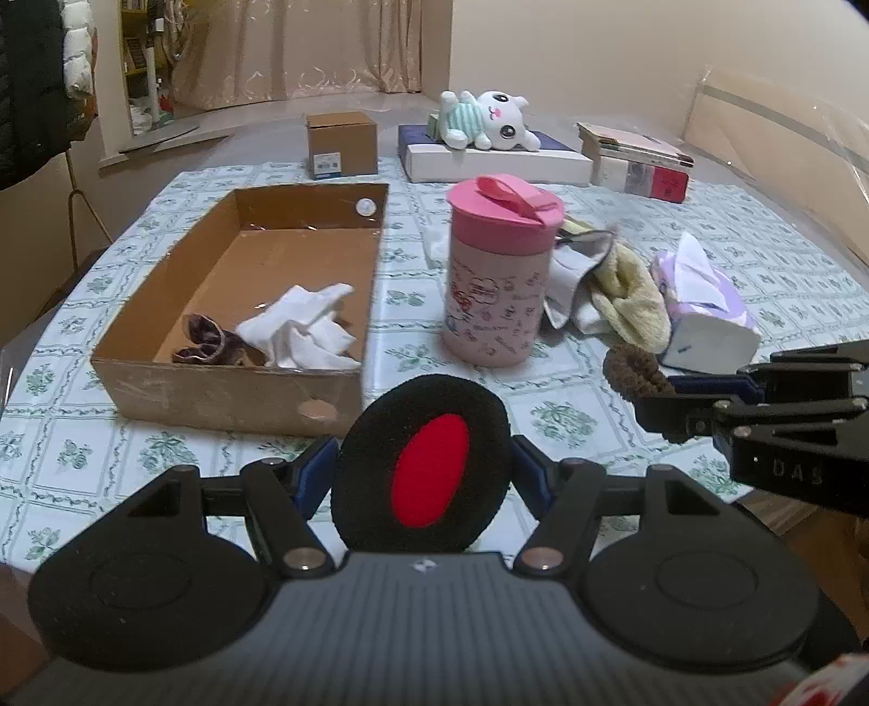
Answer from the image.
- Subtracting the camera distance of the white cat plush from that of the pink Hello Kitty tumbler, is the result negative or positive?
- negative
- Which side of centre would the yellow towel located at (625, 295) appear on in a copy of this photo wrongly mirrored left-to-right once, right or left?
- left
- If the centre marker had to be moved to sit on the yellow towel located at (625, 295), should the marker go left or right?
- right
